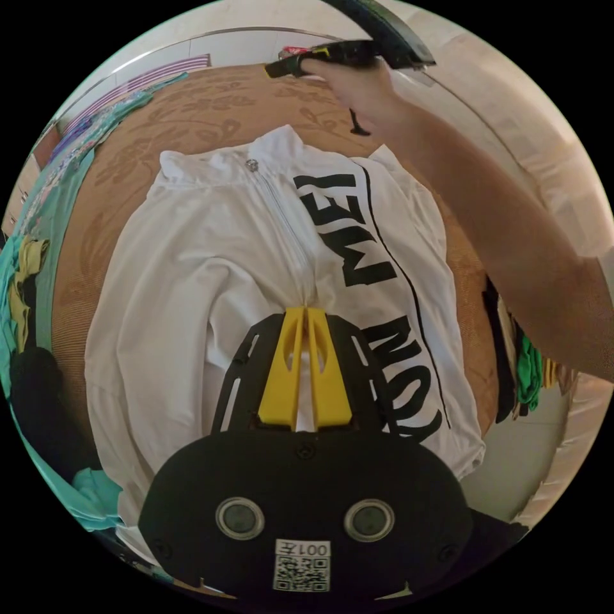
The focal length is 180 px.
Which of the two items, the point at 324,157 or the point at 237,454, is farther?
the point at 324,157

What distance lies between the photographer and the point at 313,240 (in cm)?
18.6

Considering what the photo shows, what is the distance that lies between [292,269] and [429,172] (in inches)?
20.61

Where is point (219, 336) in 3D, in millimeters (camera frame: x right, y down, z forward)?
(-75, 19, 138)

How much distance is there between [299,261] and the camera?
180 mm

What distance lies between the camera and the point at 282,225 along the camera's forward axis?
18.6cm

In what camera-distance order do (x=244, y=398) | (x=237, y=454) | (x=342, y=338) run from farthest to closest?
(x=342, y=338)
(x=244, y=398)
(x=237, y=454)

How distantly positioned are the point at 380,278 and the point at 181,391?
0.233m

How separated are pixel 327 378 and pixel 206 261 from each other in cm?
15.6

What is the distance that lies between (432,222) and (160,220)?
1.365ft

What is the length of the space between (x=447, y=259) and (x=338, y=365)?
0.334 m

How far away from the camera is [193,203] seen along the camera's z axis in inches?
6.63

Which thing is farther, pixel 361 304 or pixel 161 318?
pixel 361 304

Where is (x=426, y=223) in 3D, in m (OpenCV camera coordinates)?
(0.202, -0.156, 0.254)

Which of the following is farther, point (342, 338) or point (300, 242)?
point (300, 242)

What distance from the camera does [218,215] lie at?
172 millimetres

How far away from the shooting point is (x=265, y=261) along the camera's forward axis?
0.173 m

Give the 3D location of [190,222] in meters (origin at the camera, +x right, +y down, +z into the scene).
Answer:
(-0.135, -0.102, 0.162)

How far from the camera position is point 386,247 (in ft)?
0.734

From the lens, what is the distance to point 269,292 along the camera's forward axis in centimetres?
16.5

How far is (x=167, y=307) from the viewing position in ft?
0.463

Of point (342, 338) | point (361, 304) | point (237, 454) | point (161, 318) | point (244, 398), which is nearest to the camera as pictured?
point (237, 454)

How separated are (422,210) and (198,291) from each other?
361 millimetres
